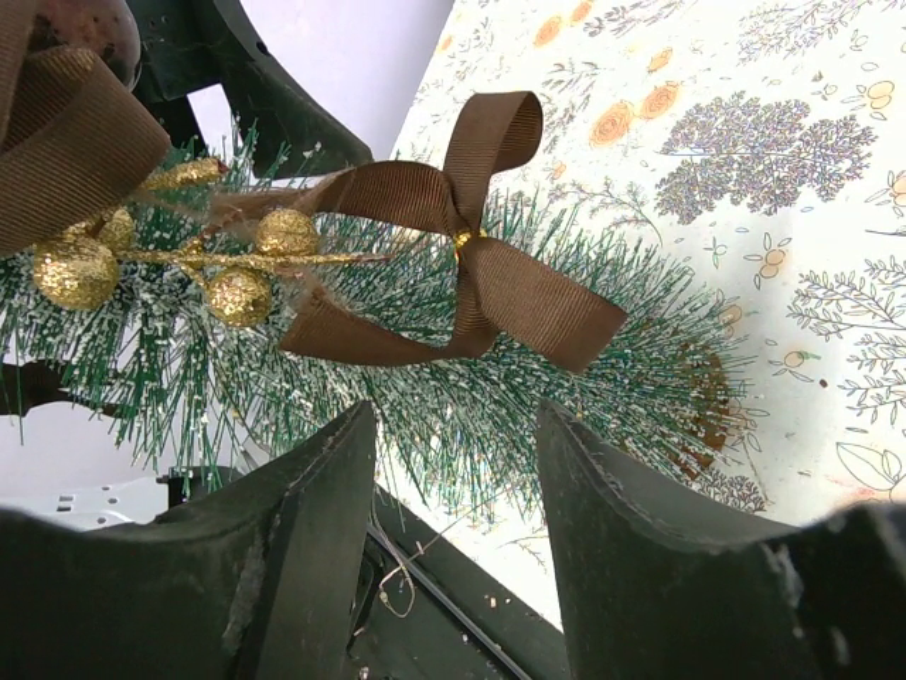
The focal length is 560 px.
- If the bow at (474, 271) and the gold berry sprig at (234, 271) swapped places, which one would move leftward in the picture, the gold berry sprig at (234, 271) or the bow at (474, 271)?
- The bow.
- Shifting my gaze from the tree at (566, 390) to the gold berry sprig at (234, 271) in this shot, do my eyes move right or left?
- Left.
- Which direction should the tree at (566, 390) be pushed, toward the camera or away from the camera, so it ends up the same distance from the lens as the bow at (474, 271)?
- Toward the camera.
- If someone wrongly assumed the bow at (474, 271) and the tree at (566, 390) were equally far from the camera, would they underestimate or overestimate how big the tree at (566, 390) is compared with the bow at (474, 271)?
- Underestimate.
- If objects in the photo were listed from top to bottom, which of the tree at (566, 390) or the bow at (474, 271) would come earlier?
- The bow.
